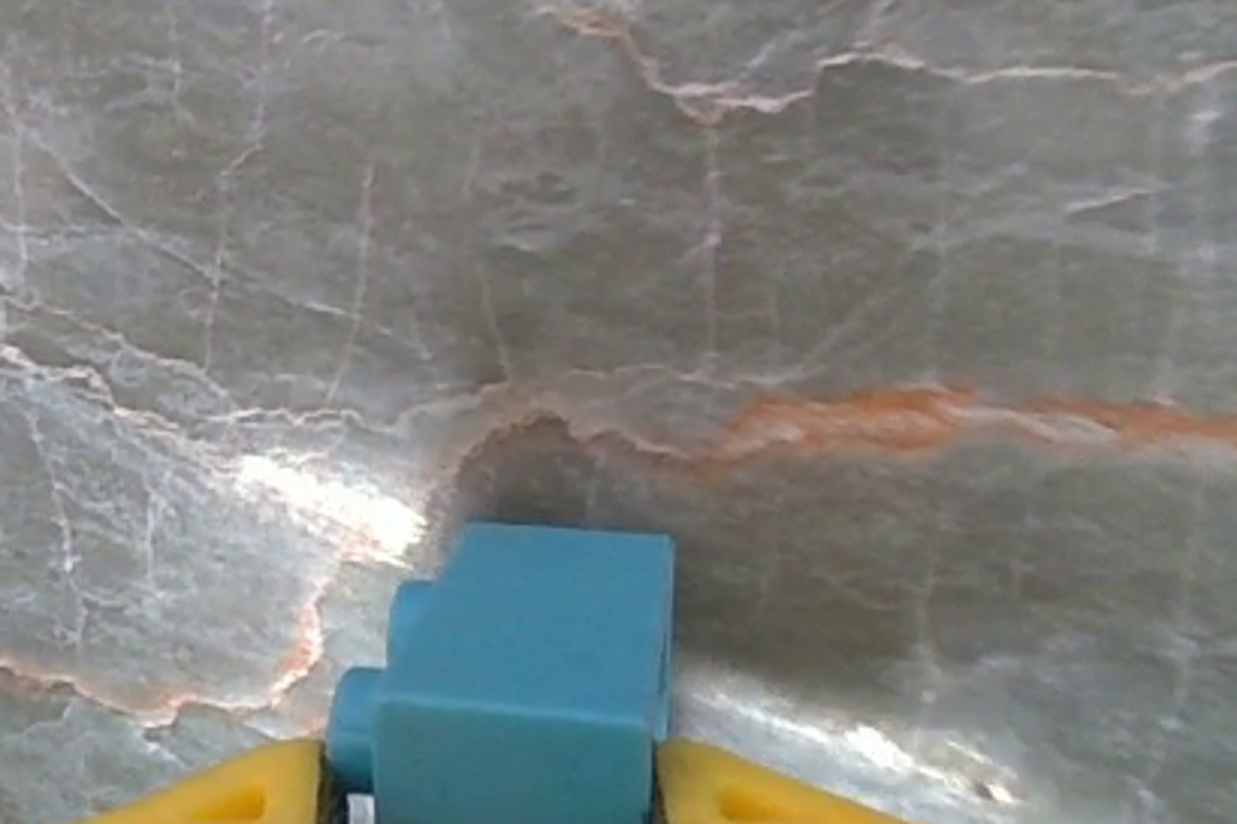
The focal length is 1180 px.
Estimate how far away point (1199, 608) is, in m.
0.102
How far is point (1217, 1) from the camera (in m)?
0.091
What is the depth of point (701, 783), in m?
0.083
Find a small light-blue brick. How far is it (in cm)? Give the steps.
Position in the image: (502, 737)
Opposite edges: (376, 794), (647, 816)
Size in the image = √((647 − 376)² + (816 − 794)²) = 272 px
Actual size ≈ 1.9 cm
Depth = focal length × actual size ÷ size in the image = 1180 × 1.9 ÷ 272 = 8.2 cm
